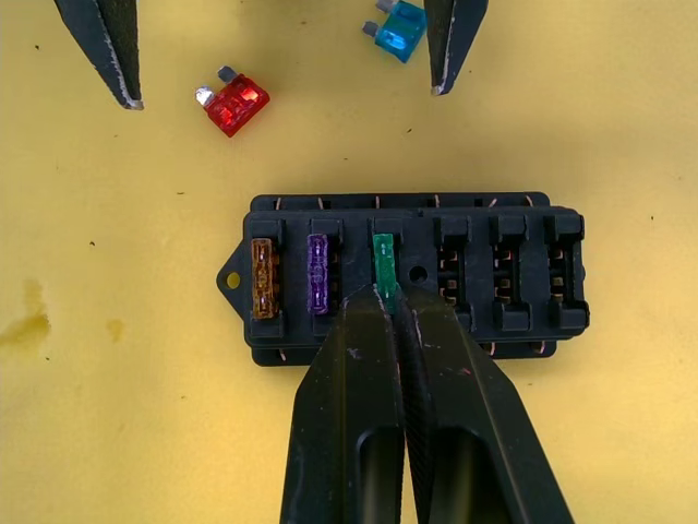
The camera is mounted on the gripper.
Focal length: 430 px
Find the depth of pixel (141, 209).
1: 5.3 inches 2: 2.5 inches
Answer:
1
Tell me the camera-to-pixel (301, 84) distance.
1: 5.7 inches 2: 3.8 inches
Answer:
1
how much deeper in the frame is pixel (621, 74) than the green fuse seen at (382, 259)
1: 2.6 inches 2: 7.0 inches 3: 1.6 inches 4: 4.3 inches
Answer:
3
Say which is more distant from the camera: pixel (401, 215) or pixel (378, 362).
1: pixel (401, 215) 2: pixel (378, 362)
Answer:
1
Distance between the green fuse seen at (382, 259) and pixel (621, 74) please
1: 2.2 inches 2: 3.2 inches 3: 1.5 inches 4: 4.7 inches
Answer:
4
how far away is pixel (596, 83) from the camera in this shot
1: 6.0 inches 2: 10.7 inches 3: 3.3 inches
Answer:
1
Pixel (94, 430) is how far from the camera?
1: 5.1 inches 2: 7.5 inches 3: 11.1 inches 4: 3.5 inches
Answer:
1
